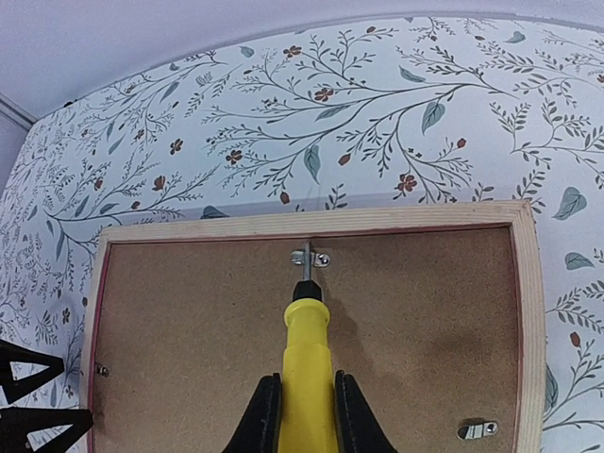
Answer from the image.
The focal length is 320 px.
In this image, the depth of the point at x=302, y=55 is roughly 27.9 cm.
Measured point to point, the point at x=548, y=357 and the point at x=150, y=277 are 27.5 cm apart.
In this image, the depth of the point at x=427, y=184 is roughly 19.8 cm.
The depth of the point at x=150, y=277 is 22.5 cm.
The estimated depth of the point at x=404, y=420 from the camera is 14.3 cm.
